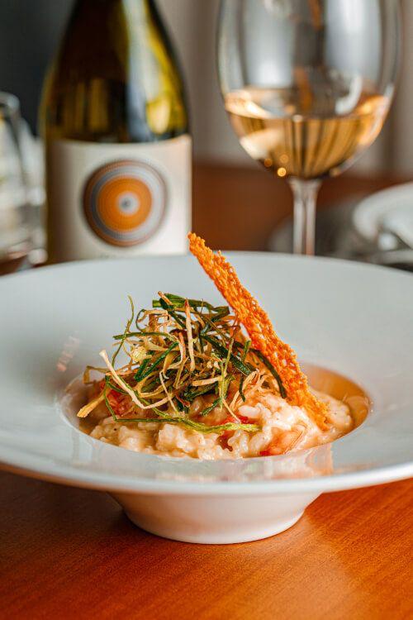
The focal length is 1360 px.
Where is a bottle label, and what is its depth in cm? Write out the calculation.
Position in the image: (117, 198)
Endpoints: (48, 205), (190, 190)
Apparent size = sqrt((190 - 48)**2 + (205 - 190)**2) = 143 px
Physical size ~ 8.6 cm
Distance = focal length * physical size / apparent size = 1360 * 8.6 / 143 = 81.8 cm
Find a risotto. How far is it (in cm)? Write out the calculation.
Position in the image: (206, 381)
Endpoints: (87, 366), (348, 408)
Apparent size = sqrt((348 - 87)**2 + (408 - 366)**2) = 264 px
Physical size ~ 11.0 cm
Distance = focal length * physical size / apparent size = 1360 * 11.0 / 264 = 56.7 cm
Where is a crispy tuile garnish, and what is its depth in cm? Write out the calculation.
Position in the image: (259, 330)
Endpoints: (192, 232), (327, 427)
Apparent size = sqrt((327 - 192)**2 + (427 - 232)**2) = 237 px
Physical size ~ 9.9 cm
Distance = focal length * physical size / apparent size = 1360 * 9.9 / 237 = 56.8 cm
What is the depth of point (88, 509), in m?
0.564
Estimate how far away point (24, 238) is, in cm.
83.1
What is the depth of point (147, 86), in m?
0.887
